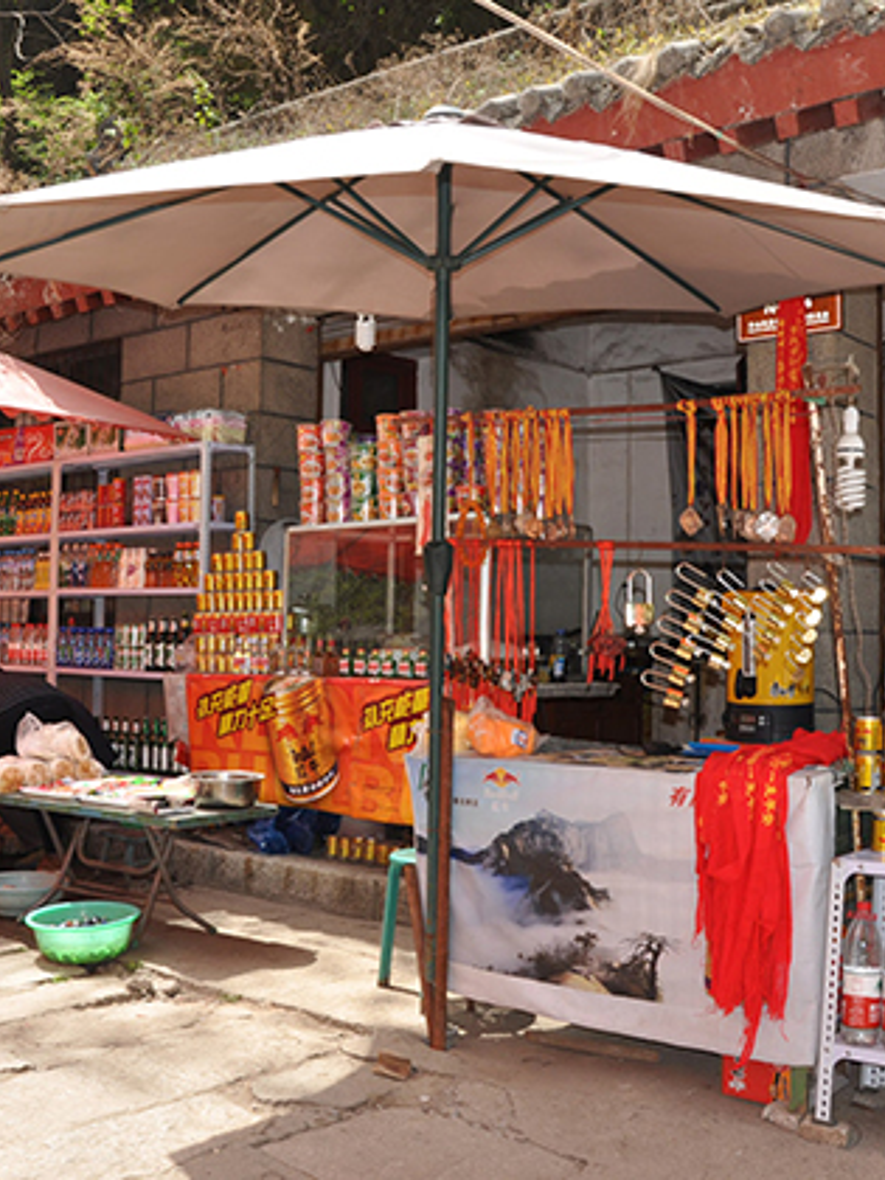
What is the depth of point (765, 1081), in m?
3.996
